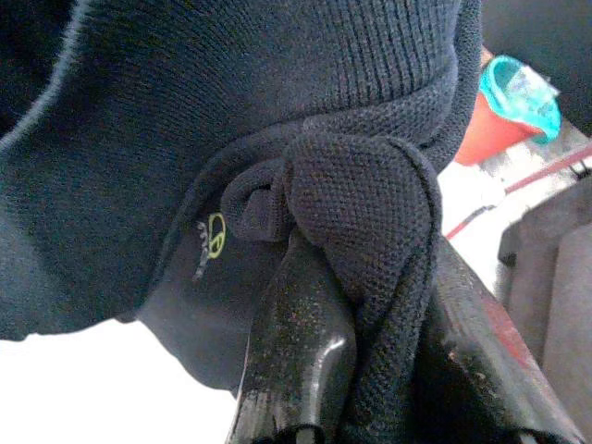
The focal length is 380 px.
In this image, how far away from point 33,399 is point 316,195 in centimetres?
79.5

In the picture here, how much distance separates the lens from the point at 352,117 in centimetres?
7.3

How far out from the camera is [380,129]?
7.1 centimetres

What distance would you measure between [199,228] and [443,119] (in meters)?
0.098

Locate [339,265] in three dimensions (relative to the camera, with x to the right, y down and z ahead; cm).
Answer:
(0.7, 0.8, 6.6)

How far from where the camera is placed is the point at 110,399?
675mm

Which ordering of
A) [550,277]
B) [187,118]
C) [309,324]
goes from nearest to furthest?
1. [309,324]
2. [187,118]
3. [550,277]

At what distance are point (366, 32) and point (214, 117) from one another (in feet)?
0.152

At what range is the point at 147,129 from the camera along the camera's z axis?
0.331 feet

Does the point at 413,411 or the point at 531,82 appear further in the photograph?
the point at 531,82

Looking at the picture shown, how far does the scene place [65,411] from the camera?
64.8cm

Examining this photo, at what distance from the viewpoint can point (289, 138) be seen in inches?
3.46

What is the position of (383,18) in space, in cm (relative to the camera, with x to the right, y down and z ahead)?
(1.5, -3.6, 6.8)

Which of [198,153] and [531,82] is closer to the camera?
[198,153]

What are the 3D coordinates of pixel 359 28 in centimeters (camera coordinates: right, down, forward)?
(1.1, -3.5, 7.0)

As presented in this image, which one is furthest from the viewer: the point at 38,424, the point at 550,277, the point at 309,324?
the point at 550,277

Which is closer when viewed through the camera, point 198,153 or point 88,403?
point 198,153

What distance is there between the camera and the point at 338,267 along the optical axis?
6.6 centimetres

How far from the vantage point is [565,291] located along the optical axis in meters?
0.822

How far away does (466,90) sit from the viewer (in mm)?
85

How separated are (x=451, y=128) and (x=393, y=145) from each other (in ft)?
0.093

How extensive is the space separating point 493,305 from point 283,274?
0.036 metres
